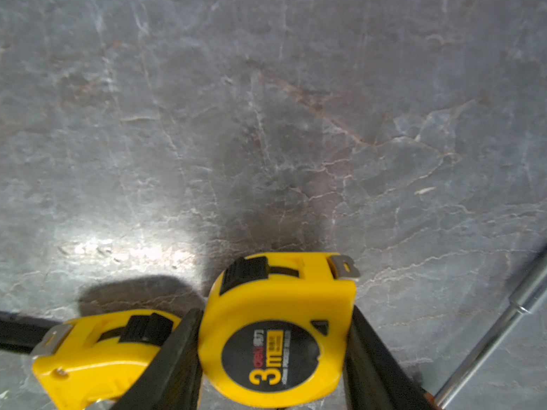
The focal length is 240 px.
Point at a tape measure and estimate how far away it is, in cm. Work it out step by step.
Pixel: (279, 311)
Edges: (204, 314), (346, 339)
Apparent size = √((346 - 204)² + (339 - 314)²) = 144 px
Real size ≈ 4.8 cm
Distance = focal length · real size / apparent size = 240 · 4.8 / 144 = 8.0 cm
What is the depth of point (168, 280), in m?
0.10
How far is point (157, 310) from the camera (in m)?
0.11
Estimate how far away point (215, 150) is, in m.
0.09
